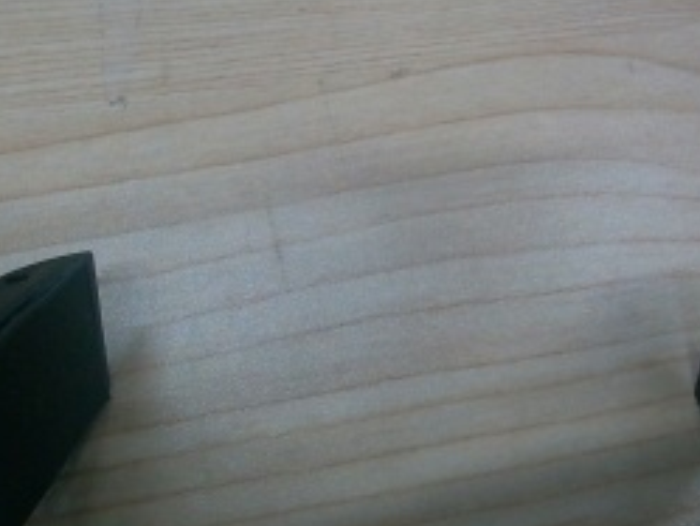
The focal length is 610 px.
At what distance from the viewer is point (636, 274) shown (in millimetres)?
108

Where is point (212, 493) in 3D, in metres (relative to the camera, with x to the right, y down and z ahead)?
(-0.021, 0.035, 0.093)

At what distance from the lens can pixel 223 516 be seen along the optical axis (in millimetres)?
92

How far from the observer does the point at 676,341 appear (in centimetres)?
10.3

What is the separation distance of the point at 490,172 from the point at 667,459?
2.24 inches

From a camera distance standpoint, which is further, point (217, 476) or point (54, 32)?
point (54, 32)

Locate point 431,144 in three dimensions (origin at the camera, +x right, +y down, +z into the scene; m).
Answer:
(0.016, -0.023, 0.118)

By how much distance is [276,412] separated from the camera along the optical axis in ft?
0.32

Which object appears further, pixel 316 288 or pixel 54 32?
pixel 54 32

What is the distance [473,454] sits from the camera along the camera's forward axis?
0.314 feet

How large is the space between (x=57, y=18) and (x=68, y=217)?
0.05m

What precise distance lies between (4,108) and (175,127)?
35mm

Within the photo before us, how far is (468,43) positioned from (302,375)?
78 millimetres

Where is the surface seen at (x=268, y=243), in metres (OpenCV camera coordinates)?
(-0.015, -0.004, 0.110)

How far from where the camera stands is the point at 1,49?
4.98 inches

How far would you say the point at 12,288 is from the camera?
7.4 cm

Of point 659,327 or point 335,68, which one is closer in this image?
point 659,327

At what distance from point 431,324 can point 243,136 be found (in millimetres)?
51

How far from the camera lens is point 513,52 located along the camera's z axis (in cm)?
12.8

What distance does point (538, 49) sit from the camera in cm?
12.8
